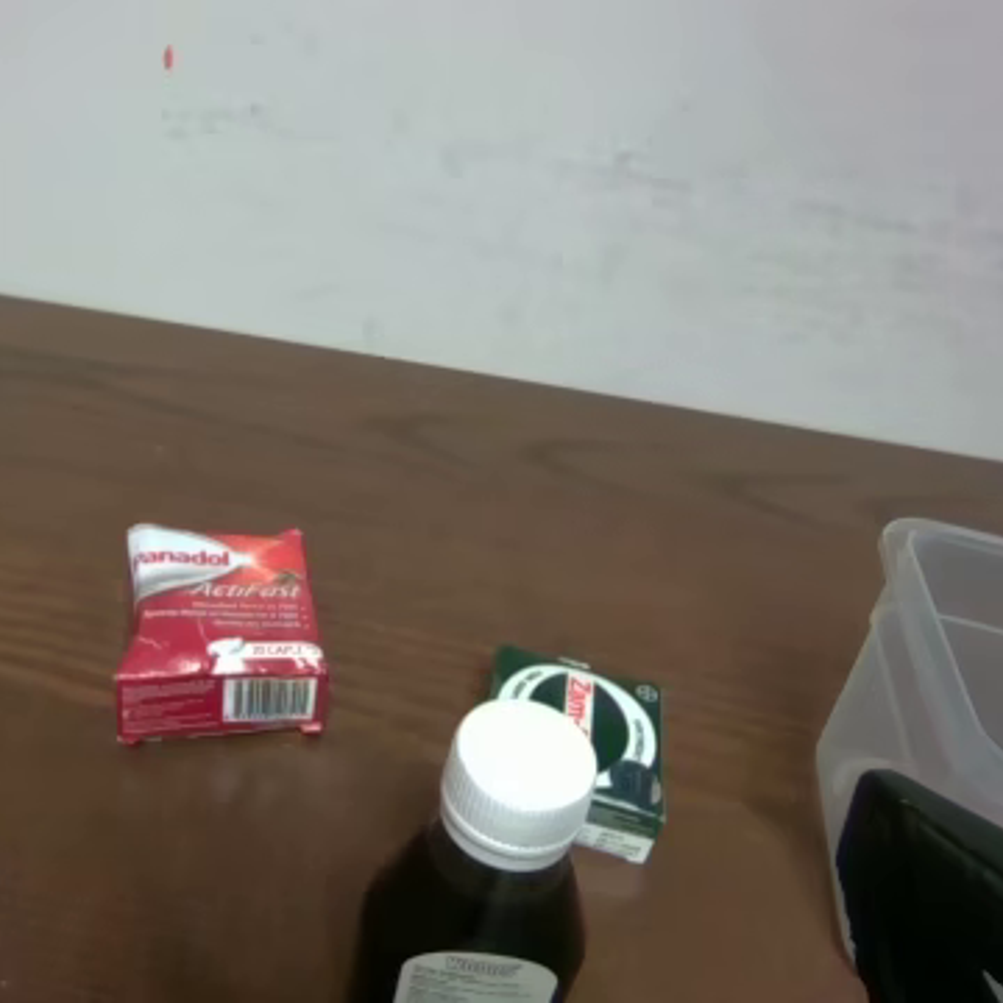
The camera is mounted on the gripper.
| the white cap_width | 3 cm. |
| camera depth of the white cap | 17 cm. |
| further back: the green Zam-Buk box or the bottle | The green Zam-Buk box. |
